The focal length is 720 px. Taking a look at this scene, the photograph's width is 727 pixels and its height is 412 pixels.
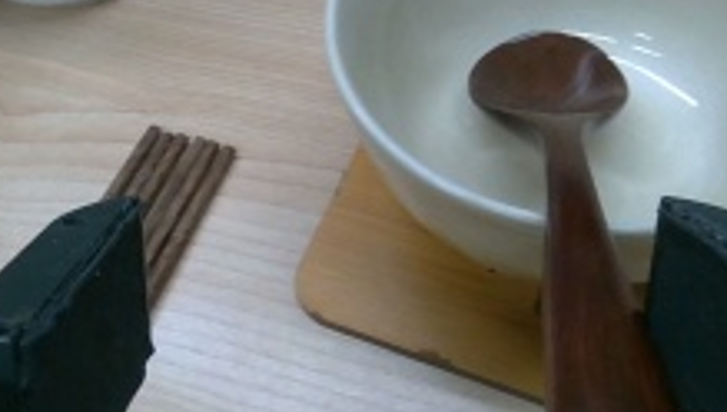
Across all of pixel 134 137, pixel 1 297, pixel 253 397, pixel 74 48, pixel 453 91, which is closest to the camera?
pixel 1 297

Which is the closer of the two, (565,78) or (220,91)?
(565,78)

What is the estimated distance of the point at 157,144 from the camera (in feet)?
0.78

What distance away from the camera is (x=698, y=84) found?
20.5 centimetres

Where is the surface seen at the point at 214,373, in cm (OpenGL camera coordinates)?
(-4.2, -4.6, -19.8)

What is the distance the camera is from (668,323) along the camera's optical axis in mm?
91

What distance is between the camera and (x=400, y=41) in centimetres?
19.7

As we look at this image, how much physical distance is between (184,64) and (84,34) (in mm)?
49

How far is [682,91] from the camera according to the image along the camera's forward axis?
0.21 meters

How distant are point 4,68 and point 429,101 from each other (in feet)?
0.56

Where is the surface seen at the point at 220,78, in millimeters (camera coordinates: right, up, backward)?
(-52, 46, -256)

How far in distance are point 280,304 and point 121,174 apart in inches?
2.87

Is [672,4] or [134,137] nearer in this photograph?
[672,4]

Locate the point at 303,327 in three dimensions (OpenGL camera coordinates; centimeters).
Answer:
(-1.7, -3.4, -20.2)

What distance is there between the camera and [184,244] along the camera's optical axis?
0.721 ft

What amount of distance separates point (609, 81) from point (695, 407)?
0.428ft

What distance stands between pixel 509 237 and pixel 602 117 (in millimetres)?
85

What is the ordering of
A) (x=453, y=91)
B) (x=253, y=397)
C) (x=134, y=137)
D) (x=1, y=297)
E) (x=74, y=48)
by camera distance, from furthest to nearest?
(x=74, y=48)
(x=134, y=137)
(x=453, y=91)
(x=253, y=397)
(x=1, y=297)

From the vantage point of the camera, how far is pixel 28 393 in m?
0.07

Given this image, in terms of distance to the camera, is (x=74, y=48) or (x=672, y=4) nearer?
(x=672, y=4)

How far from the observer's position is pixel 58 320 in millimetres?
70

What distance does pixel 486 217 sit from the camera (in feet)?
0.44

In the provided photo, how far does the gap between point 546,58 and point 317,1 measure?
0.10m
